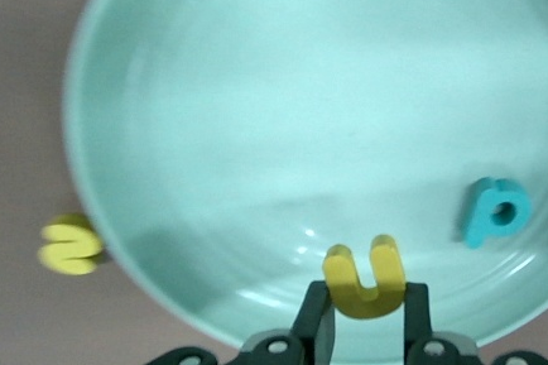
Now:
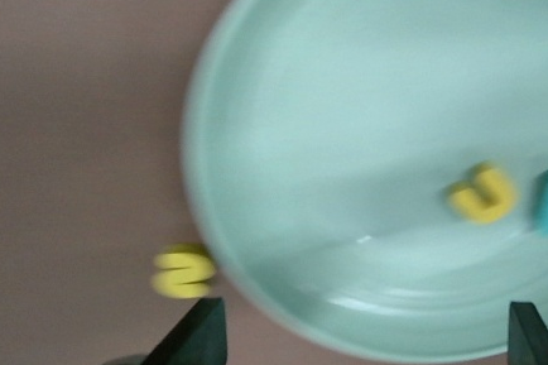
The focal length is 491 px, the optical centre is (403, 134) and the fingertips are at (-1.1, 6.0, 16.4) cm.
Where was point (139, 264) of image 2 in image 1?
[28, 234]
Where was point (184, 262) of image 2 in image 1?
[72, 234]
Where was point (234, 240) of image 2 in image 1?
[111, 212]
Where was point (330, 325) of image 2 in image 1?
[213, 311]
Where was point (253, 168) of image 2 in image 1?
[149, 142]
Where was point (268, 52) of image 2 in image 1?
[177, 16]
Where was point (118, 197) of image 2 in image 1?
[4, 159]
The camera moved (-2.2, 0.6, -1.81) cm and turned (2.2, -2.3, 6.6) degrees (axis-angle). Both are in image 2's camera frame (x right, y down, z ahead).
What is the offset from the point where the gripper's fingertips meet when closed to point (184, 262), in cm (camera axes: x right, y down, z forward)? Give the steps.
In image 1: (72, 234)
Lens distortion: small
Corrected for the turn = (72, 234) rotated by (-2.2, 2.3, -6.6) degrees = (111, 287)
Disparity in x = 111 - 184 = -73 px
Pixels from centre = 111 - 403 = -292 px
Depth = (focal length * move right - pixels from centre * move ahead) / disparity = (491 * (-2.2) - (-292) * (-1.81)) / (-73) = (-1080.2 - 528.52) / (-73) = -1608.72 / (-73) = 22.0 cm
Right of the camera = (x - centre x) * depth / focal length = (184 - 403) * 22.0 / 491 = -9.8 cm
Down from the camera = (y - centre y) * depth / focal length = (262 - 134) * 22.0 / 491 = 5.7 cm
From the fingertips = (right, down, depth) - fingertips = (-9.8, 5.7, 22.0) - (-1.1, 6.0, 16.4) = (-8.7, -0.3, 5.6) cm
Would the fingertips close on that exact spot? no
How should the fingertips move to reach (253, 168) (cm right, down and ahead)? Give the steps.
In image 1: (149, 142)
Lens distortion: small
Corrected for the turn = (149, 142) rotated by (-2.2, 2.3, -6.6) degrees = (176, 188)
Disparity in x = 176 - 253 = -77 px
Pixels from centre = 176 - 403 = -227 px
Depth = (focal length * move right - pixels from centre * move ahead) / disparity = (491 * (-2.2) - (-227) * (-1.81)) / (-77) = (-1080.2 - 410.87) / (-77) = -1491.07 / (-77) = 19.4 cm
Right of the camera = (x - centre x) * depth / focal length = (253 - 403) * 19.4 / 491 = -5.9 cm
Down from the camera = (y - centre y) * depth / focal length = (168 - 134) * 19.4 / 491 = 1.3 cm
From the fingertips = (right, down, depth) - fingertips = (-5.9, 1.3, 19.4) - (-1.1, 6.0, 16.4) = (-4.8, -4.7, 3.0) cm
Would the fingertips close on that exact spot? no
